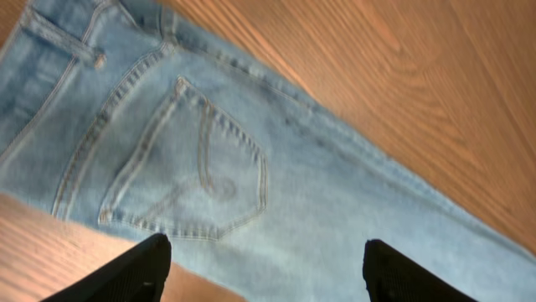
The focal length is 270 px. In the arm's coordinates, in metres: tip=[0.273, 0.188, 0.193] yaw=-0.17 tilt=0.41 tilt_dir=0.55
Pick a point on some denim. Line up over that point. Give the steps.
Denim: at (164, 139)
Spot straight below the gripper: (207, 147)
Gap right in the image ~ -0.042 m
Gap up in the image ~ 0.009 m
Image right, in the arm's axes = (cos(yaw), sin(yaw)) = (cos(-0.17), sin(-0.17)) = (0.986, -0.169)
Image up, in the arm's axes = (-sin(yaw), cos(yaw)) = (0.169, 0.986)
Move = gap right * image right + gap up * image up = -0.042 * (0.986, -0.169) + 0.009 * (0.169, 0.986) = (-0.040, 0.016) m
Target = tip + move = (0.273, 0.188) + (-0.040, 0.016) = (0.233, 0.204) m
Length of the move = sqrt((-0.040)**2 + 0.016**2) = 0.043 m
Already lined up (within 0.02 m)? 0.043 >= 0.02, so no
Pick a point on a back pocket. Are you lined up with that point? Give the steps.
Back pocket: at (187, 192)
Spot straight below the gripper: (207, 147)
Gap right in the image ~ -0.022 m
Gap up in the image ~ -0.048 m
Image right, in the arm's axes = (cos(yaw), sin(yaw)) = (cos(-0.17), sin(-0.17)) = (0.986, -0.169)
Image up, in the arm's axes = (-sin(yaw), cos(yaw)) = (0.169, 0.986)
Move = gap right * image right + gap up * image up = -0.022 * (0.986, -0.169) + (-0.048) * (0.169, 0.986) = (-0.030, -0.044) m
Target = tip + move = (0.273, 0.188) + (-0.030, -0.044) = (0.243, 0.144) m
Length of the move = sqrt((-0.030)**2 + (-0.044)**2) = 0.053 m
Lined up (within 0.02 m)? 0.053 >= 0.02, so no
